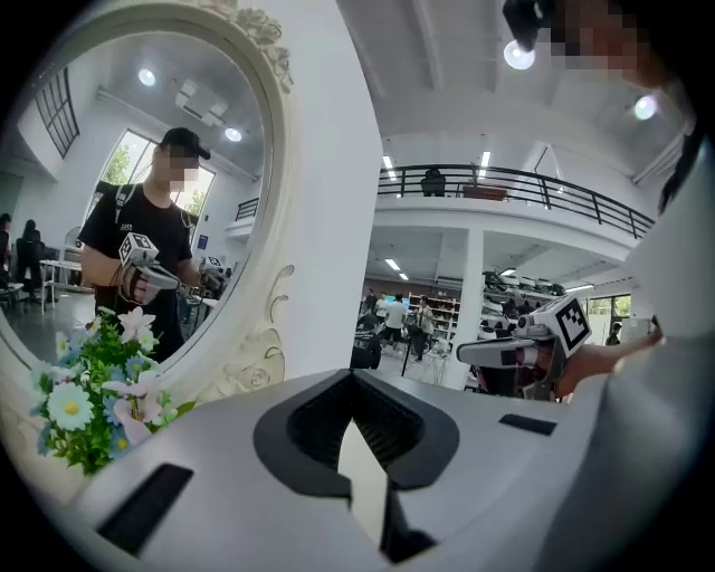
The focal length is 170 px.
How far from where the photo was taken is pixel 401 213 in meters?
2.610

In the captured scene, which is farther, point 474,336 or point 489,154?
point 489,154

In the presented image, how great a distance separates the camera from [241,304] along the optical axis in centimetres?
23.6

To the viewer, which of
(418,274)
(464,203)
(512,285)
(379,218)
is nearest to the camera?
(512,285)

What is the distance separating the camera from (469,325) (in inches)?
79.69

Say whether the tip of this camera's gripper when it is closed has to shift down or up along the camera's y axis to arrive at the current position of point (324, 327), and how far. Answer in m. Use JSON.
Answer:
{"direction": "down", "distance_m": 0.076}

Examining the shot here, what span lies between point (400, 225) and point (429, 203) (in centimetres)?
57.8

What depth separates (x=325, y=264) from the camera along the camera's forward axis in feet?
1.538

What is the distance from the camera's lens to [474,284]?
2.050m

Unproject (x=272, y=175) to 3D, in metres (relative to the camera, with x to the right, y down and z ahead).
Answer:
(-0.155, -0.206, 0.261)

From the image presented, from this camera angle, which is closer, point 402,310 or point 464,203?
point 464,203

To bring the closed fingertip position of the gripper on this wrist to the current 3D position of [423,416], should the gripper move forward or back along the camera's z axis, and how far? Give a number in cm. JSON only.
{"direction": "back", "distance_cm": 6.1}

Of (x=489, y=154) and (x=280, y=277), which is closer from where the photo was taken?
(x=280, y=277)

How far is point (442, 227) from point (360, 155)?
223.5 centimetres

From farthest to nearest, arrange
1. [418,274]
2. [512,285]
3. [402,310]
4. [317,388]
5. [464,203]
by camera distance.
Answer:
[418,274] → [402,310] → [464,203] → [512,285] → [317,388]

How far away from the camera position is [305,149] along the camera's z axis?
0.991 feet

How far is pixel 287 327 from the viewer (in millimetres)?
350

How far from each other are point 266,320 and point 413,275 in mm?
5119

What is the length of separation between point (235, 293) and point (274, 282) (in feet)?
0.237

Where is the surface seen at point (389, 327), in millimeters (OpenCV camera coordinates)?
(825, 1019, 3996)

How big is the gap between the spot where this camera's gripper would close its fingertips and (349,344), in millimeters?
672

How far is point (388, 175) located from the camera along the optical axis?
2977mm

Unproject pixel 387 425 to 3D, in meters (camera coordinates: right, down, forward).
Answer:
(0.015, 0.067, 0.067)

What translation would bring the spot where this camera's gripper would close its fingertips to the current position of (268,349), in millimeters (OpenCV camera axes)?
(-180, 72, 192)

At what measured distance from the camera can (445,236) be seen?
8.658 ft

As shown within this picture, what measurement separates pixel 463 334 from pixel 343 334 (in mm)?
2121

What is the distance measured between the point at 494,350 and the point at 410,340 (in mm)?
2580
